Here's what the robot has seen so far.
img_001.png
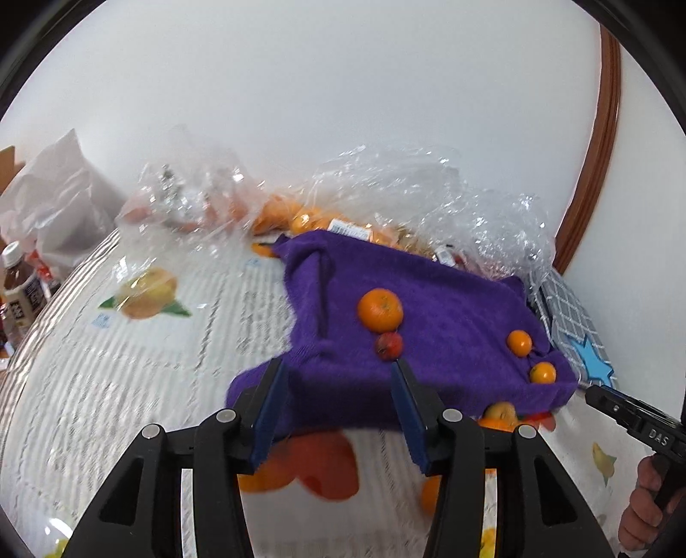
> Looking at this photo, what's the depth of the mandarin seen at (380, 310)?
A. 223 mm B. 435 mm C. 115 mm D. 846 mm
A. 223 mm
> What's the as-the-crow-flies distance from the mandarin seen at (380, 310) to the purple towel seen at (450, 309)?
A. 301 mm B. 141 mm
B. 141 mm
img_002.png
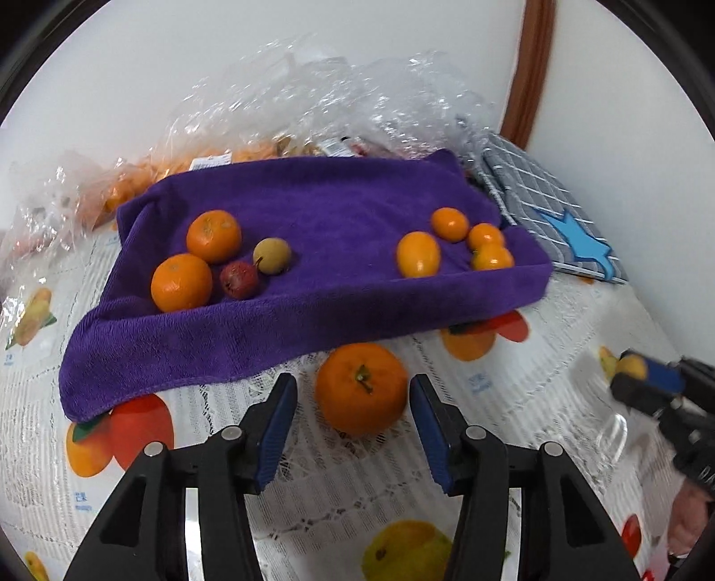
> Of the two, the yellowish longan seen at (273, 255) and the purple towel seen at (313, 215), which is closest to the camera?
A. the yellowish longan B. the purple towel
A. the yellowish longan
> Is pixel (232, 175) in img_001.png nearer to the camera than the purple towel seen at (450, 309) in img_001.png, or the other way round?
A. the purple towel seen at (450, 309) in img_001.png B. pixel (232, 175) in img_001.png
B. pixel (232, 175) in img_001.png
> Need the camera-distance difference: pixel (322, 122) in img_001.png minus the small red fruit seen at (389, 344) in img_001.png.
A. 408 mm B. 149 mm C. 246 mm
B. 149 mm
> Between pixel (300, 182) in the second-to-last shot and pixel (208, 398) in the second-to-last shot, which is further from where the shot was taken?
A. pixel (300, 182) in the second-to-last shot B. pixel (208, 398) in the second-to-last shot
A. pixel (300, 182) in the second-to-last shot
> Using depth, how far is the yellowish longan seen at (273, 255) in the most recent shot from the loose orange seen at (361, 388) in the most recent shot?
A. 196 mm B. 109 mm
B. 109 mm
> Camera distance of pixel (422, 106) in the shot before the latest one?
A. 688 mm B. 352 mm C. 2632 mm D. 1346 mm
B. 352 mm
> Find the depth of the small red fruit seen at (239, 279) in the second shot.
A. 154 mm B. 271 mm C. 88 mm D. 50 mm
A. 154 mm
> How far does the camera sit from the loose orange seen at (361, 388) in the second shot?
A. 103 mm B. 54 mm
A. 103 mm
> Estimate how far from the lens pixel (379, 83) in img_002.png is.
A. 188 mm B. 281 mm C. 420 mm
B. 281 mm
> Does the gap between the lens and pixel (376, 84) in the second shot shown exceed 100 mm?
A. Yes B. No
A. Yes
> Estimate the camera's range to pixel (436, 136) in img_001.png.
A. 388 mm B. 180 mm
A. 388 mm
